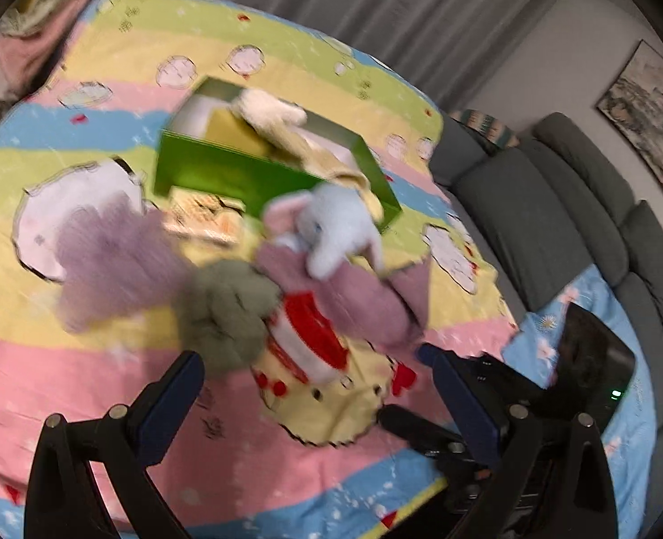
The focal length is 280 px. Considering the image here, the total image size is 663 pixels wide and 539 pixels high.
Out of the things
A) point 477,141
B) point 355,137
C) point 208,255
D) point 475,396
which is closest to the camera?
point 475,396

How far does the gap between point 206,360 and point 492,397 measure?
0.151 metres

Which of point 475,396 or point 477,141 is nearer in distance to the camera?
point 475,396

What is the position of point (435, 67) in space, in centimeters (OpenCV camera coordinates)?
(50.9, -97.5, 99.3)

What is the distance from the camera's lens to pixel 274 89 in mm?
474

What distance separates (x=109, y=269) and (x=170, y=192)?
0.127 m

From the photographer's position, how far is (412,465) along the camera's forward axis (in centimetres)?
18.9

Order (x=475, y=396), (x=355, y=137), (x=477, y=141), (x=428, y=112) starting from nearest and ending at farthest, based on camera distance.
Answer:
(x=475, y=396)
(x=355, y=137)
(x=428, y=112)
(x=477, y=141)

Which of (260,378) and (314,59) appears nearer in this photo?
(260,378)

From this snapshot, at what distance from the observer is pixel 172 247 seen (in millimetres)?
178

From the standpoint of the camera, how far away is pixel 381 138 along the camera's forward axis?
2.152ft

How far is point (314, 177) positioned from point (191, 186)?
11.7 centimetres

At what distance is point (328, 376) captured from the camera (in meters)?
0.183

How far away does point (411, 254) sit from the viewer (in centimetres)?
40.4

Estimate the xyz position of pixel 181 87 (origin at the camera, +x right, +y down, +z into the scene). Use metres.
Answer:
(-0.272, -0.340, 0.368)

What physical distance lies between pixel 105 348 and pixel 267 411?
4.83 inches

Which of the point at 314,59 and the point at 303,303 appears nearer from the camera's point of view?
the point at 303,303

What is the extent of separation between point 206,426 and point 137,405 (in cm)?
9.7

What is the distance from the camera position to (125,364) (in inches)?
5.38

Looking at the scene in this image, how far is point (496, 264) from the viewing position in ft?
2.447

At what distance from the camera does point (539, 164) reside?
0.797 metres

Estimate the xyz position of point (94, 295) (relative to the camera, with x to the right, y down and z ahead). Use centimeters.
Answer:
(-13.8, 1.4, 11.6)

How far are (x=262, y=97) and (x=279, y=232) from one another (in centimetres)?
14.0
